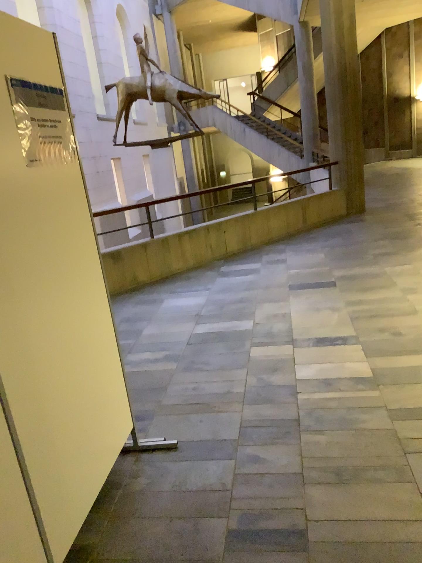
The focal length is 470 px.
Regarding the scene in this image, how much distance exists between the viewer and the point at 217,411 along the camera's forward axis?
103 inches

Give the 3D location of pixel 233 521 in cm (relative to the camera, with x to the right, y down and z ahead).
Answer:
(9, 97, 184)

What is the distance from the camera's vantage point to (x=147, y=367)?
10.8 ft

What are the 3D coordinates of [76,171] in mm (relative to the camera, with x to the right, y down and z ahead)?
(-558, -435, 1961)

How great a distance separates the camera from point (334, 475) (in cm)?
200

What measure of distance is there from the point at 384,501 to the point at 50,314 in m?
1.46

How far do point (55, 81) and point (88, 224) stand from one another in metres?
0.59

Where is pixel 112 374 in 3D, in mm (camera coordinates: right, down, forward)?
(-452, 455, 2162)

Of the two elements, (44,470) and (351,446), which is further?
(351,446)

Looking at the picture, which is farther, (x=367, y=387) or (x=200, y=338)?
(x=200, y=338)

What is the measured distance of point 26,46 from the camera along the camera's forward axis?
5.40ft

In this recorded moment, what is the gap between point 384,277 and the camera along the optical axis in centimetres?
445

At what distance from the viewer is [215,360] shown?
326 centimetres

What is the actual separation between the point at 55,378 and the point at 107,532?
0.70m

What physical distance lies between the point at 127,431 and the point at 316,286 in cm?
269

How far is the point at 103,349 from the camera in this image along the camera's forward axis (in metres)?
2.08

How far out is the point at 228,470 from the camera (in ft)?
6.97

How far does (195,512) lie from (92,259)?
1.15 metres

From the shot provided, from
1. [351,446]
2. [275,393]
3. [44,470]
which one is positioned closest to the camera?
[44,470]

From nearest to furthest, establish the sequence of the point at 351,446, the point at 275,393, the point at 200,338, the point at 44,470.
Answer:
the point at 44,470
the point at 351,446
the point at 275,393
the point at 200,338

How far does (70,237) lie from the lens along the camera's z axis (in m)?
1.87

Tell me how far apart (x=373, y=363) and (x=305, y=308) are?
43.6 inches
